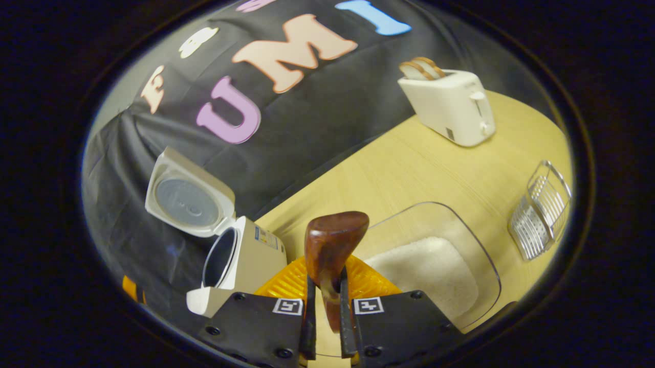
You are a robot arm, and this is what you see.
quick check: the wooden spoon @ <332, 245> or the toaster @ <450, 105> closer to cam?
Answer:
the wooden spoon
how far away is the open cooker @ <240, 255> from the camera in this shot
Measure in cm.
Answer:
about 22.8 centimeters
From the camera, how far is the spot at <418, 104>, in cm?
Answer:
about 32.1 centimeters
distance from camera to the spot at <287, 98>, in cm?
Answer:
about 50.4 centimeters
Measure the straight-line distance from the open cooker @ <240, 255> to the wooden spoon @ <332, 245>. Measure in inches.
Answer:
about 9.3 inches
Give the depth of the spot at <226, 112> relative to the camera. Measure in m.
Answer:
about 0.508 meters
